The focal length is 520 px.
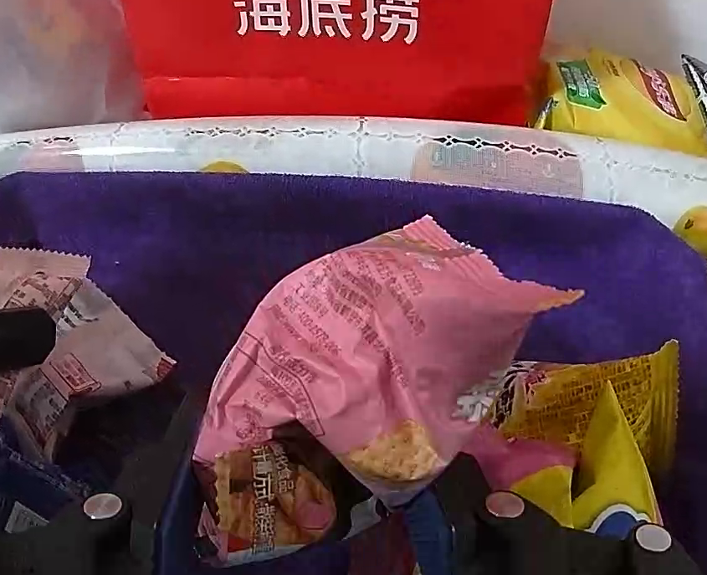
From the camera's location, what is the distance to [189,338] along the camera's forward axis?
20.4cm

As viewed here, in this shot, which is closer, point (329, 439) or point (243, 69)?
point (329, 439)

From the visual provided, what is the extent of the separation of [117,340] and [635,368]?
17.7 cm

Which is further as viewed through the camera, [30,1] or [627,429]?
[30,1]

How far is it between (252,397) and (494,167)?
6.80 inches

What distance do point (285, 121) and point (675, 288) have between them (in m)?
0.194

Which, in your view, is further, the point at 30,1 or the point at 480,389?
the point at 30,1

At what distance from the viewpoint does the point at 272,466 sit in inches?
3.41

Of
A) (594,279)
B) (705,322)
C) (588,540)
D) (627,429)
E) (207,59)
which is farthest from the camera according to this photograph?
(207,59)

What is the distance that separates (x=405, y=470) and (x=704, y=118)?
1.126ft

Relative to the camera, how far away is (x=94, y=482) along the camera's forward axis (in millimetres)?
152

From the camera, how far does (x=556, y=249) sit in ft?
0.727

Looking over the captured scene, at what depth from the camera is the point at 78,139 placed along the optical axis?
0.231 m

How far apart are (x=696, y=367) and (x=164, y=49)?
300mm

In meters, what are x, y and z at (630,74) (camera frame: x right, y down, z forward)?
(0.188, -0.138, 0.287)

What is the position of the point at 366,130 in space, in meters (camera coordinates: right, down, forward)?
(0.007, -0.072, 0.230)

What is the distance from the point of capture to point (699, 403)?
15.5cm

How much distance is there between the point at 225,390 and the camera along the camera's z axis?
0.092m

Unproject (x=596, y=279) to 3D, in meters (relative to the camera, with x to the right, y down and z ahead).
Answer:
(0.111, -0.003, 0.215)

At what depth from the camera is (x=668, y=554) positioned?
0.063 m

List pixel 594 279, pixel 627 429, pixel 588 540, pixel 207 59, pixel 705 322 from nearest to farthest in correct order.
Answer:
pixel 588 540, pixel 627 429, pixel 705 322, pixel 594 279, pixel 207 59

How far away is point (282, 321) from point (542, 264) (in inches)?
6.39

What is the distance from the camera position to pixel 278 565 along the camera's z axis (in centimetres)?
14.6
